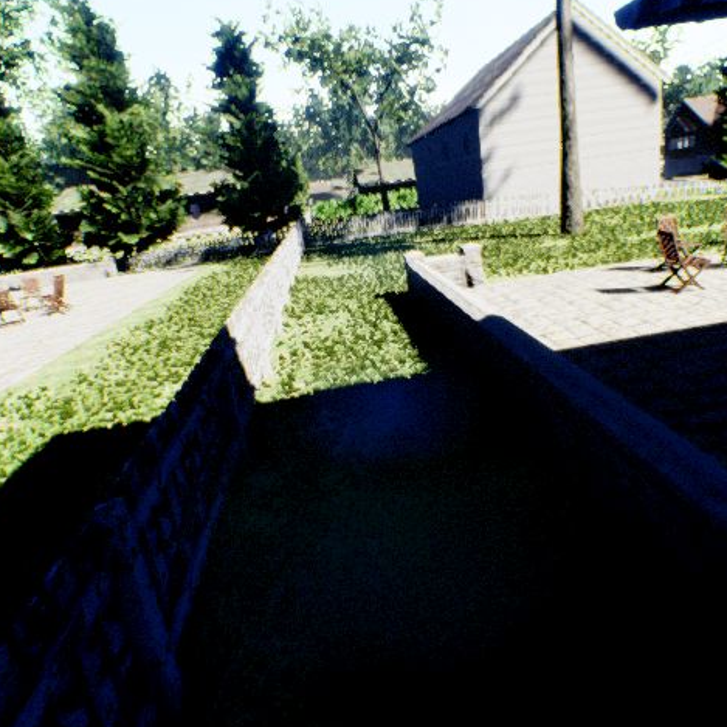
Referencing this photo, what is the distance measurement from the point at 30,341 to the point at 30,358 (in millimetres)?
2154

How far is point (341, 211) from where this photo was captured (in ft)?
163

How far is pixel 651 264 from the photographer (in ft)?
37.0

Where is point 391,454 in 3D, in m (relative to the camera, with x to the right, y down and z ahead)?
(0.29, 0.90, 5.03)

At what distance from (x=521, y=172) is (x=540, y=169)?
3.50ft

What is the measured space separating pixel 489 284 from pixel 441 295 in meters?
3.95

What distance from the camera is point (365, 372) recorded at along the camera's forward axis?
7303mm

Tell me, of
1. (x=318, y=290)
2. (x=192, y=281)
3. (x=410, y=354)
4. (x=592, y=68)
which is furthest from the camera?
(x=592, y=68)

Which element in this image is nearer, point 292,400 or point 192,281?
point 292,400

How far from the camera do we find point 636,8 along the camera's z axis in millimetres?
2436

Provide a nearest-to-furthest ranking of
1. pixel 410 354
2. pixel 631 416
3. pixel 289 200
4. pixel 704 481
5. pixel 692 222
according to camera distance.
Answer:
pixel 704 481
pixel 631 416
pixel 410 354
pixel 692 222
pixel 289 200

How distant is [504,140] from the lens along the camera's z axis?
25.5 m

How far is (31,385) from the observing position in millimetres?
9439

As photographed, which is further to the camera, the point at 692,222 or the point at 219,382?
the point at 692,222

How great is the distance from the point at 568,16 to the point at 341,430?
17.3 metres

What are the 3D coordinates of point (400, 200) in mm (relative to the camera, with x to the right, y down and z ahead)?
(3884, -16885, 49966)

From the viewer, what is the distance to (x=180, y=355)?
31.6 feet

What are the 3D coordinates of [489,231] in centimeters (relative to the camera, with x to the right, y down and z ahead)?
(571, -600, 2190)

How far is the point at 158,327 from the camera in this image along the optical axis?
12.3m

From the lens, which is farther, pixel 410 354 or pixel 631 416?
pixel 410 354

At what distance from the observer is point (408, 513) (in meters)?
4.19

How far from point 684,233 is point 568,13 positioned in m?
8.31

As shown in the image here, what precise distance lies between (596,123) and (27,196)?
30.7m
